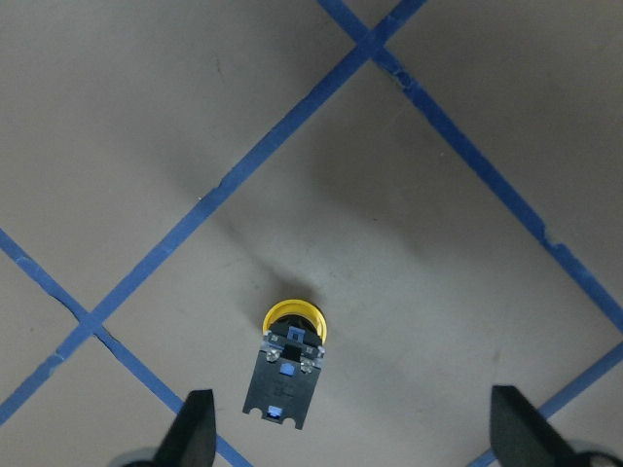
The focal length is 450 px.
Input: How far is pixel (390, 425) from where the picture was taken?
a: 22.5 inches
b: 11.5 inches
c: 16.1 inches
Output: b
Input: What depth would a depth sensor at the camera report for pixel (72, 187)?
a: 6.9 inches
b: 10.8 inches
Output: b
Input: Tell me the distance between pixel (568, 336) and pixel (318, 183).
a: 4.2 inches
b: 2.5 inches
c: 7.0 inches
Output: c
